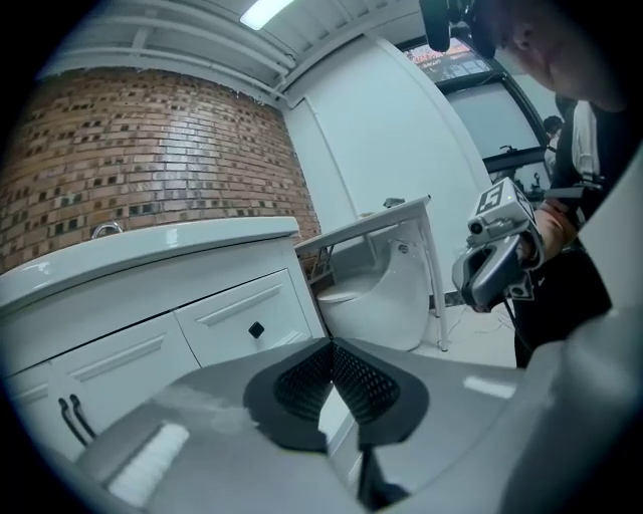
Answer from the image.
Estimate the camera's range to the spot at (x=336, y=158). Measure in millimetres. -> Looks like 1143 millimetres.
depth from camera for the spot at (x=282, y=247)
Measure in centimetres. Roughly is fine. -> 43 centimetres from the camera.
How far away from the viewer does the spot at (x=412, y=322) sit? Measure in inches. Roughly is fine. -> About 25 inches.
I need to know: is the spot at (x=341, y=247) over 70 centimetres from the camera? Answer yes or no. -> yes
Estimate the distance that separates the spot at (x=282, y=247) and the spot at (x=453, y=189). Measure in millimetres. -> Somewhere around 1088 millimetres.
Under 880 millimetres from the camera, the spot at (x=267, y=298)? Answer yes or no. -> yes
